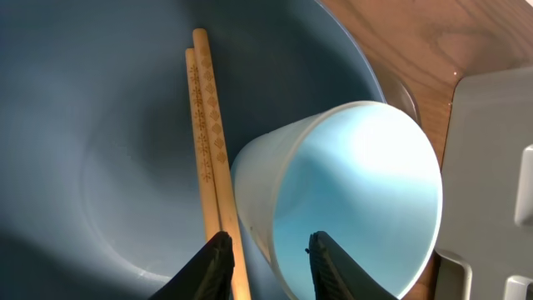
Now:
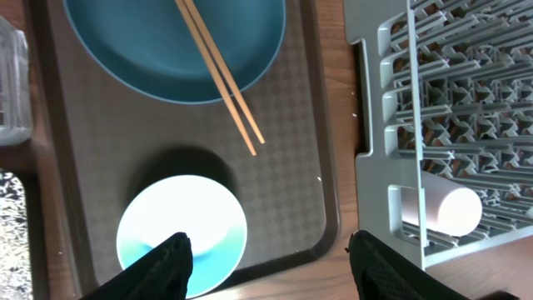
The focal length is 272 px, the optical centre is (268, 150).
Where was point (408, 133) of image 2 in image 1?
out of view
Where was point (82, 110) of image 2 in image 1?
out of view
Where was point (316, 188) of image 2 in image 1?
out of view
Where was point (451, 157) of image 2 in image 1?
out of view
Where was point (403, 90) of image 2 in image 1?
out of view
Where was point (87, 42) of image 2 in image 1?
out of view
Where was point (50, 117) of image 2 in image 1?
out of view
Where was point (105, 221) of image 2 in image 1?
out of view
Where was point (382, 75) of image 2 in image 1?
out of view
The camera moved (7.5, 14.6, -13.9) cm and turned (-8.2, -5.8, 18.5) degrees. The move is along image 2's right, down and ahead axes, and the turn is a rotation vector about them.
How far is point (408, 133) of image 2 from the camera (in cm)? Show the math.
Same point in image 1: out of view, so can't triangulate
Estimated depth ≈ 34.9 cm
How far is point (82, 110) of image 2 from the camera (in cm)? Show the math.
Same point in image 1: out of view, so can't triangulate
Estimated depth ≈ 27.0 cm
